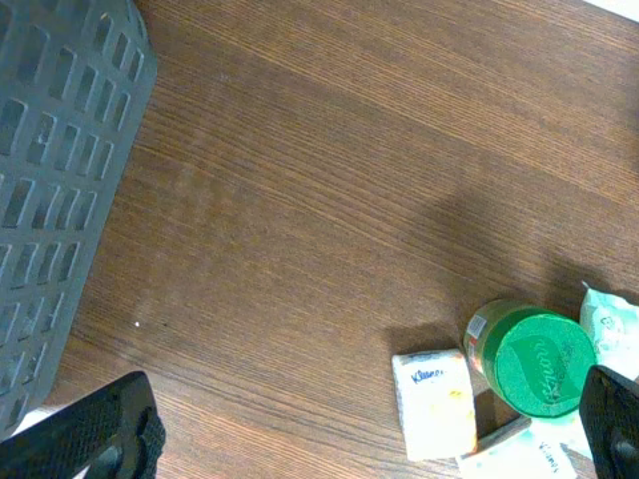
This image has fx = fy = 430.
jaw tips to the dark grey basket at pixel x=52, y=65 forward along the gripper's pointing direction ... 173 mm
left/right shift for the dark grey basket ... Left by 168 mm
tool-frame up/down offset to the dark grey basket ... Up by 56 mm
